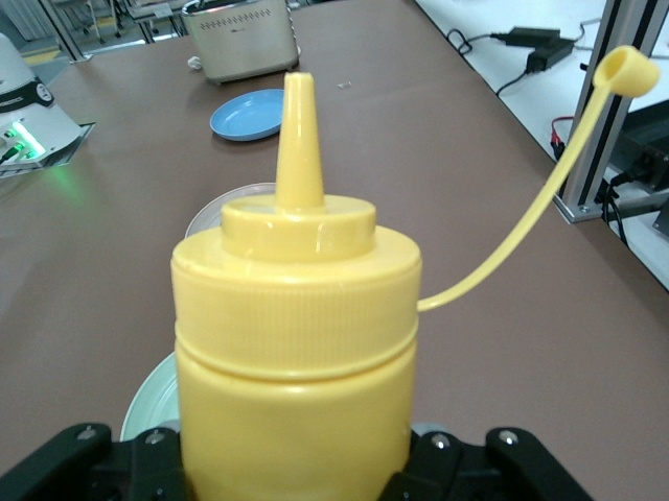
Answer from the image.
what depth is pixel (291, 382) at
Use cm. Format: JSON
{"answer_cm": 7.9}

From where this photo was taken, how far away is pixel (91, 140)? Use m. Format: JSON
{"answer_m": 0.964}

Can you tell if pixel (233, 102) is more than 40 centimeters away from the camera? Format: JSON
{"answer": true}

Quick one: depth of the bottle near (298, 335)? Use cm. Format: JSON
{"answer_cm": 7.7}

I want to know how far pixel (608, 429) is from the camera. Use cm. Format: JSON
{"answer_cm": 36.1}

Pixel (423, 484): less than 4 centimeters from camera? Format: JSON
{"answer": false}

